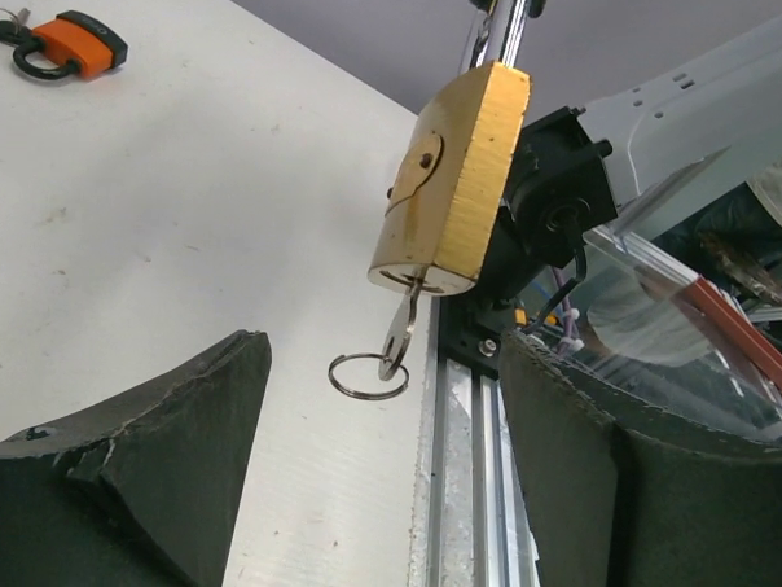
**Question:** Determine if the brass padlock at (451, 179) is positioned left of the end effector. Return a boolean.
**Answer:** false

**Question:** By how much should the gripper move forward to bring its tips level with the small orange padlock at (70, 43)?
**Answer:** Projected onto the approach axis, the distance from the fingertips to the small orange padlock at (70, 43) comes to 25.4 cm.

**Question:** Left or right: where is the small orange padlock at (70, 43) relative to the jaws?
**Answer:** To reach the small orange padlock at (70, 43), the hand has to go left.

